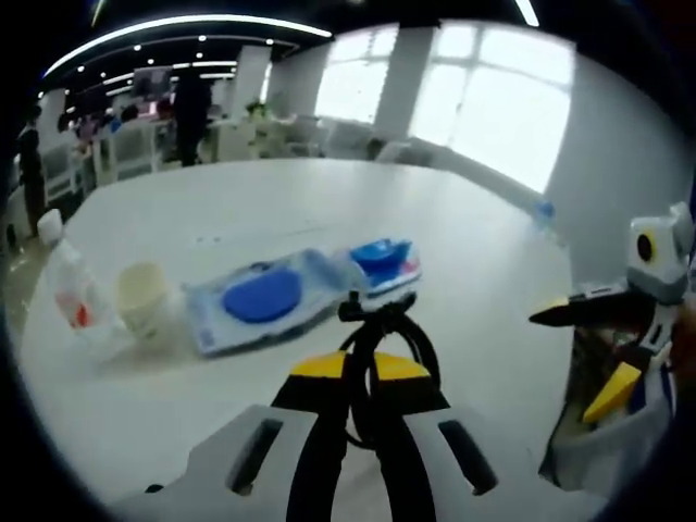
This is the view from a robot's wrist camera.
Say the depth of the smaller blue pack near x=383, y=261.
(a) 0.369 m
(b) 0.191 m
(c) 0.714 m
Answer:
a
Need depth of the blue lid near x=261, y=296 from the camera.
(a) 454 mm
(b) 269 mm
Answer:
b
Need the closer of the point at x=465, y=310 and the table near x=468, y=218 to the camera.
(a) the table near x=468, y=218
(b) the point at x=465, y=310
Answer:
b
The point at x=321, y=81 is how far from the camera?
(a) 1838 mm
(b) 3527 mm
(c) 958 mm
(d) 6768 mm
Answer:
b
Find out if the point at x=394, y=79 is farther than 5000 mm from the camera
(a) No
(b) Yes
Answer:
a
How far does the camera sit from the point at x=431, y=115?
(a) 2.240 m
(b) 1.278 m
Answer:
a
